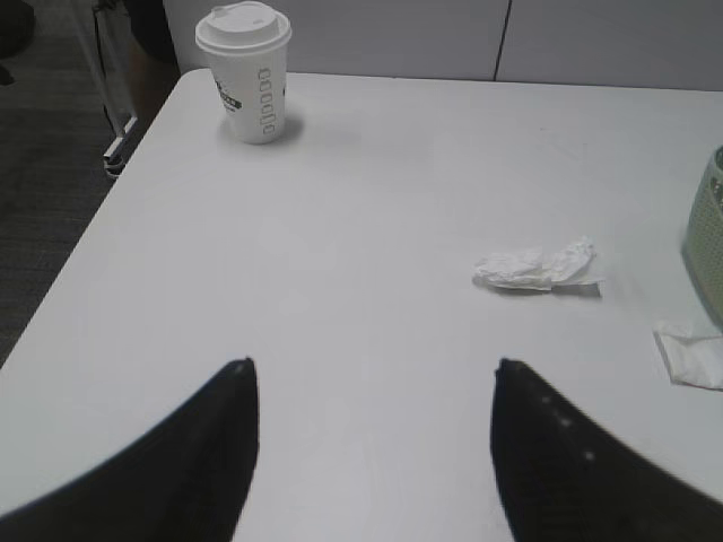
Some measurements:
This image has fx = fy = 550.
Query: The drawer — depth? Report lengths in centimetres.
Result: no drawer in view
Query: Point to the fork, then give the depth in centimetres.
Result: no fork in this image
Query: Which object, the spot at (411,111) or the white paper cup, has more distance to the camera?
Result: the spot at (411,111)
